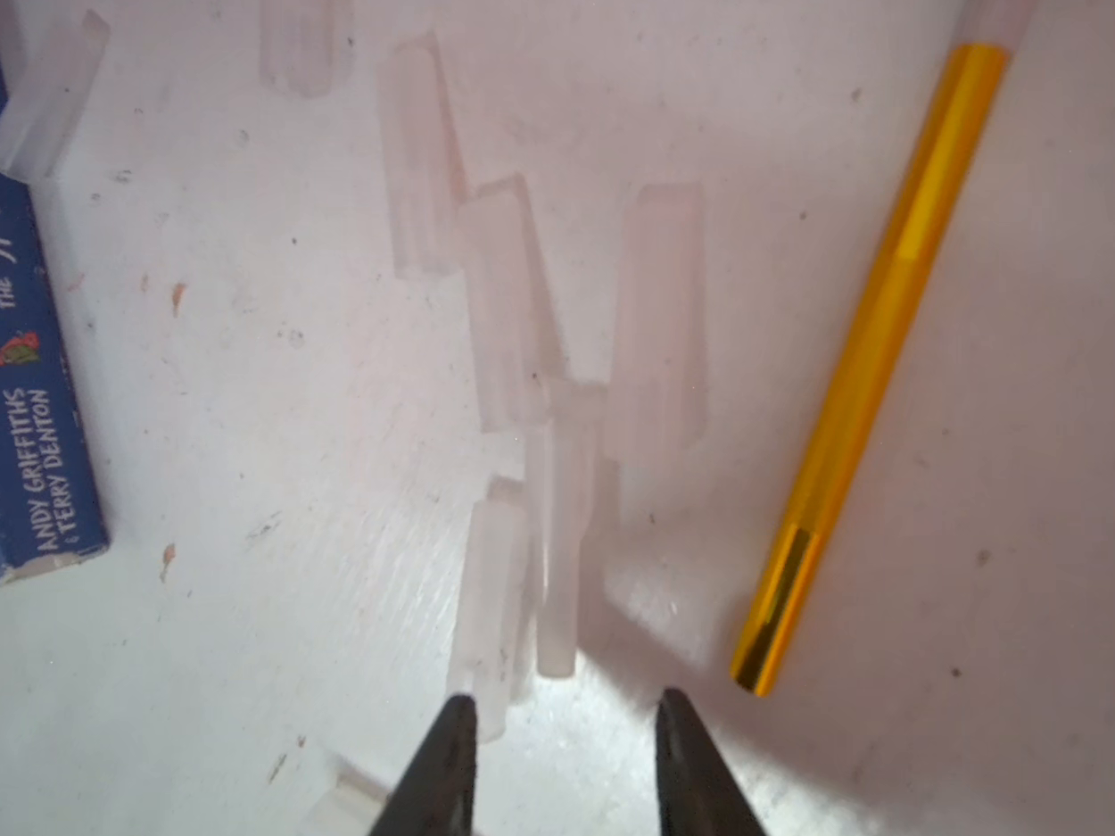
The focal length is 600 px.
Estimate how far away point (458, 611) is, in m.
0.126
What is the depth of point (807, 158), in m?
0.097
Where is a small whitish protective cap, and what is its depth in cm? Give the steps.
Pixel: (43, 108)
Endpoints: (10, 176), (90, 9)
Span in pixels = √((90 − 10)² + (176 − 9)²) = 185 px
Actual span ≈ 4.9 cm
Depth = focal length × actual span ÷ span in pixels = 600 × 4.9 ÷ 185 = 15.9 cm
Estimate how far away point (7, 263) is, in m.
0.162
